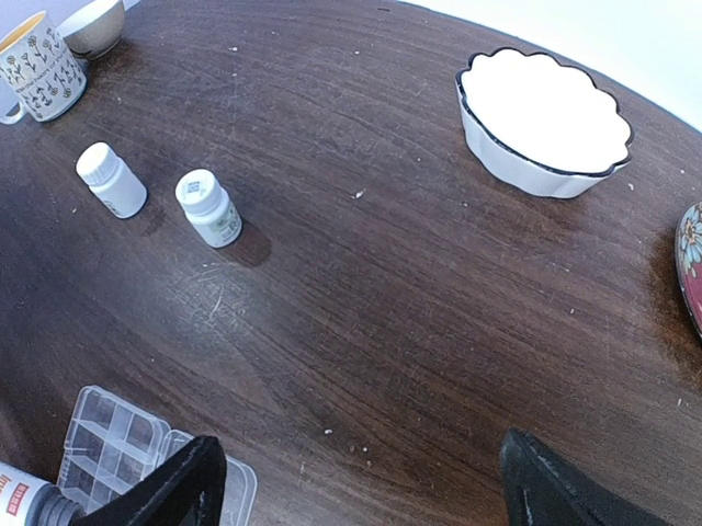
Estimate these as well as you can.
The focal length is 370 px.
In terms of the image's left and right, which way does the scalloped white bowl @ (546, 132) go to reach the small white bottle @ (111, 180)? Left
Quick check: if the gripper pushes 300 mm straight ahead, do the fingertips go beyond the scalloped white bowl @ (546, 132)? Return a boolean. True
